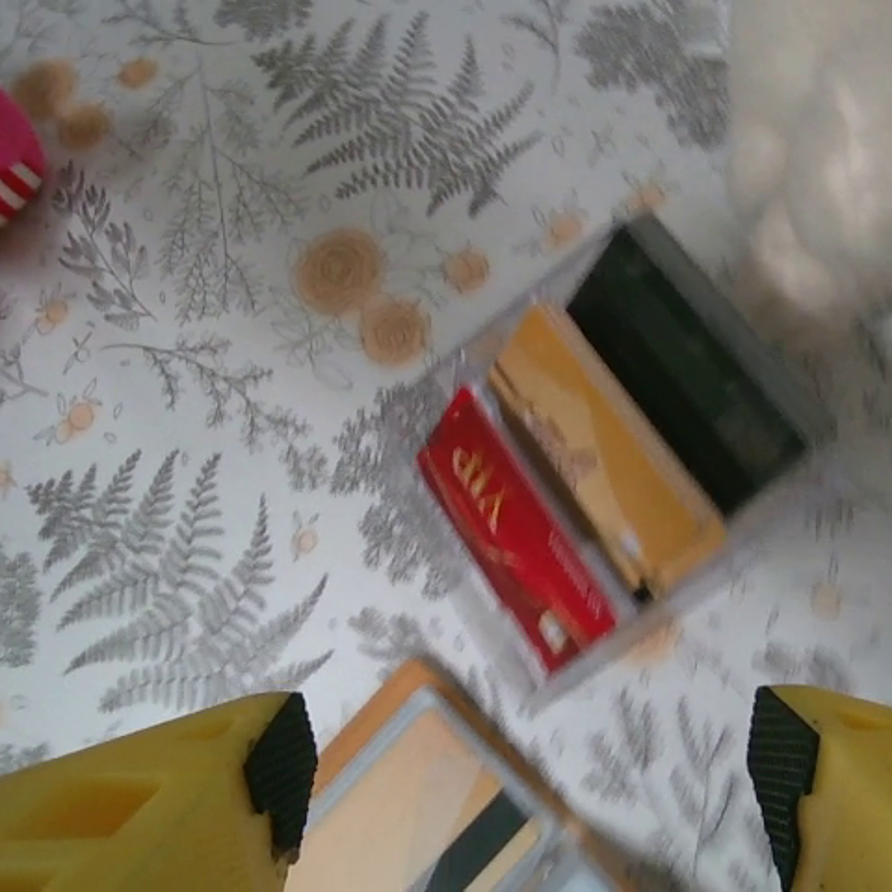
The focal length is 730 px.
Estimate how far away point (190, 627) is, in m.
0.278
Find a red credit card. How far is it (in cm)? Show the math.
Location: (541, 580)
Opposite edges: (438, 424), (585, 646)
Span in pixels = sqrt((585 - 438)^2 + (646 - 424)^2) = 266 px
Actual span ≈ 8.7 cm
Depth = focal length * actual span / span in pixels = 730 * 8.7 / 266 = 23.9 cm
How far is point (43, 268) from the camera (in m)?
0.343
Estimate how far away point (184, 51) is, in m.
0.368
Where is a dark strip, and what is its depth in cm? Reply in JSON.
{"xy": [500, 822], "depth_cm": 22.9}
